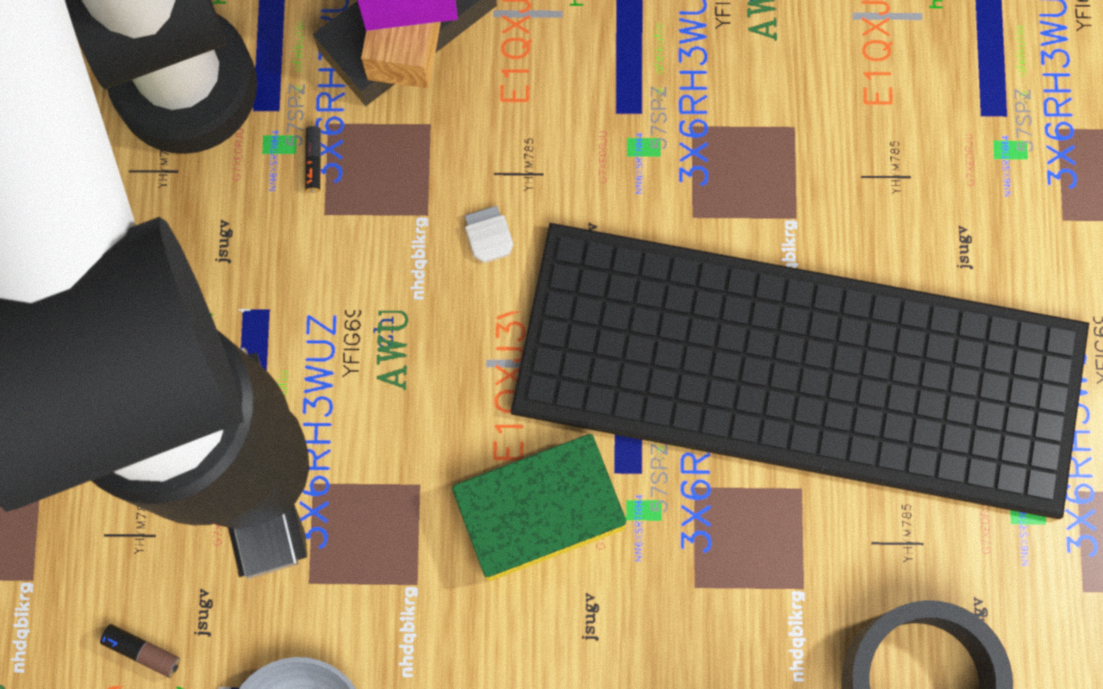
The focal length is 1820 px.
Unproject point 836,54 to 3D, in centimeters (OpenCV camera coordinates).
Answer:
(19.4, -19.8, 124.0)

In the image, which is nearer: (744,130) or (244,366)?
(244,366)

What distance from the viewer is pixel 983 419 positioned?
116.4 cm

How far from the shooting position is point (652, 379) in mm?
1173

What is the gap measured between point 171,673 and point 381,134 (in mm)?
380

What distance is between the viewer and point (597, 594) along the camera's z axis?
3.801ft

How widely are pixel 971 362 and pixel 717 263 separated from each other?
176 mm

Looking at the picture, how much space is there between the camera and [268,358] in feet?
3.924

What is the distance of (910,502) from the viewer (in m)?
1.169

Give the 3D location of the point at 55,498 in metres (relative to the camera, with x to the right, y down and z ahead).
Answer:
(-0.321, 0.099, 1.177)

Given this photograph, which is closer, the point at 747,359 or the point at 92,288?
the point at 92,288

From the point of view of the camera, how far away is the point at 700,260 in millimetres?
1193

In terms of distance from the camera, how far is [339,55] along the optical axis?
47.78 inches

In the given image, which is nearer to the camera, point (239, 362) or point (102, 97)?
point (239, 362)

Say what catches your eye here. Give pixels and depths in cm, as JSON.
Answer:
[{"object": "plug", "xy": [489, 235], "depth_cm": 120.5}, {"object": "sponge", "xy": [539, 507], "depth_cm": 114.2}]

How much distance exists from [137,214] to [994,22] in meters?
0.596

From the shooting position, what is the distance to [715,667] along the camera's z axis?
1.147 m

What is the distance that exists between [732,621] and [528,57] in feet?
1.324
